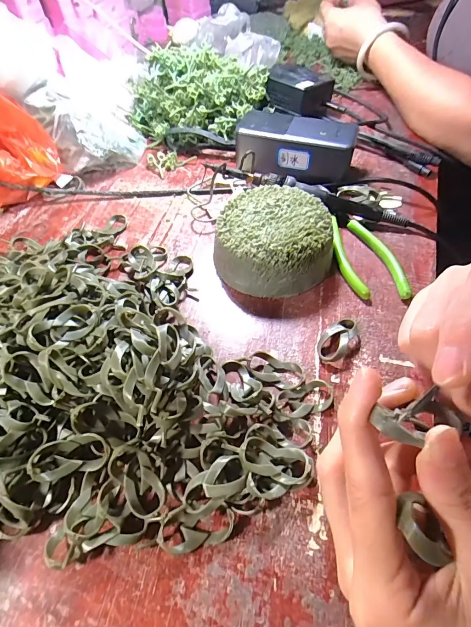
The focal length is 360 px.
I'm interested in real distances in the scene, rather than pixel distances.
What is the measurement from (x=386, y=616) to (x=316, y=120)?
42.2cm

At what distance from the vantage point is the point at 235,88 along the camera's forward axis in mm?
434

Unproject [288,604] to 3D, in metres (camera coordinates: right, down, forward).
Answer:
(0.029, 0.158, 0.193)

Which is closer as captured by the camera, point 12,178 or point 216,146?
point 12,178

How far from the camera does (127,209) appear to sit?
1.302 ft

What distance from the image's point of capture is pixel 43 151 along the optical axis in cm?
40.4

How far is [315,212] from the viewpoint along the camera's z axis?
0.314 meters

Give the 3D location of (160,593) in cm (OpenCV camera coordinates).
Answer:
(-4.1, 15.5, 19.8)

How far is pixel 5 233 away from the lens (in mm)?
379

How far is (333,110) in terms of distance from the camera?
1.526 ft

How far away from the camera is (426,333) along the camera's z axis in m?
0.142

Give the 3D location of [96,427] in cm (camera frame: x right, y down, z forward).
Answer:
(-8.9, 7.3, 23.0)

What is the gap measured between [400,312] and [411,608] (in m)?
0.230

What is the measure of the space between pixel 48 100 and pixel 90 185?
0.343 feet

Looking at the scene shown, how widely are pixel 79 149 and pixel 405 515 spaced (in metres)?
0.453

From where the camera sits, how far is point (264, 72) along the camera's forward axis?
0.447 metres

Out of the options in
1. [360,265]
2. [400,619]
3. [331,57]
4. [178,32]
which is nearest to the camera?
[400,619]

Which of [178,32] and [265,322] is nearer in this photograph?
[265,322]

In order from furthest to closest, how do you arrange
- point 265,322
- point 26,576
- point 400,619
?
point 265,322
point 26,576
point 400,619

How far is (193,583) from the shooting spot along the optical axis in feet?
0.656

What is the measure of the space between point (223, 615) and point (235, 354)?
161 millimetres

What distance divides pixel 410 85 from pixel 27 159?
17.84 inches

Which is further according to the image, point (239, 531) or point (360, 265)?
point (360, 265)
